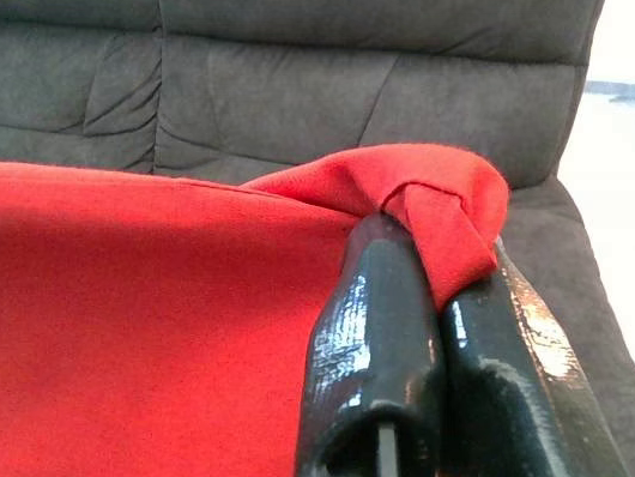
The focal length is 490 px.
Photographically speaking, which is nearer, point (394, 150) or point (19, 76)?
point (394, 150)

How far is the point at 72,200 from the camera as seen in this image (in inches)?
3.89

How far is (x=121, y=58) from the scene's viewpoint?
88.5 centimetres

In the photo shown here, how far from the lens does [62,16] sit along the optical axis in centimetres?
88.2

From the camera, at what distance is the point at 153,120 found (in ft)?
2.95

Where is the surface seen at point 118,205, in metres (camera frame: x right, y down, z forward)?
(-0.040, -0.007, 0.098)

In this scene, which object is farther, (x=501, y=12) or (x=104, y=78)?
(x=104, y=78)

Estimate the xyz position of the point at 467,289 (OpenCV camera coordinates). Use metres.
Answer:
(0.019, 0.006, 0.060)

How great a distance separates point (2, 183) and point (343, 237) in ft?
0.23

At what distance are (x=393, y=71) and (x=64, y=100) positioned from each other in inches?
24.06

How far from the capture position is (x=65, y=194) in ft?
0.32

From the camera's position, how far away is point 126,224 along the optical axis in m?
0.10

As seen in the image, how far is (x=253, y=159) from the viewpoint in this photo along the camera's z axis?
83.5 centimetres

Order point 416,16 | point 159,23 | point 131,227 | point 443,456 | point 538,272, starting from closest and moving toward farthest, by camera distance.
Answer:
1. point 443,456
2. point 131,227
3. point 538,272
4. point 416,16
5. point 159,23

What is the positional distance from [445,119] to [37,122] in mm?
752

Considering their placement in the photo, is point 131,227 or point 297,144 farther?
point 297,144

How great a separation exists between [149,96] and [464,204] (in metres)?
0.92

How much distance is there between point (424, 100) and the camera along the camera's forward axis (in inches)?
28.31

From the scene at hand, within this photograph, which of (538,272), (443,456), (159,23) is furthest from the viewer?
(159,23)

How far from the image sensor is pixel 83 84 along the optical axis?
90.2cm

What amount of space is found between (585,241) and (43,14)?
3.218ft

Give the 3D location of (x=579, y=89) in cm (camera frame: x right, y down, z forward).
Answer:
(39.4, -22.5, 70.1)

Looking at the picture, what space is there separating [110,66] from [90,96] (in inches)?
2.67
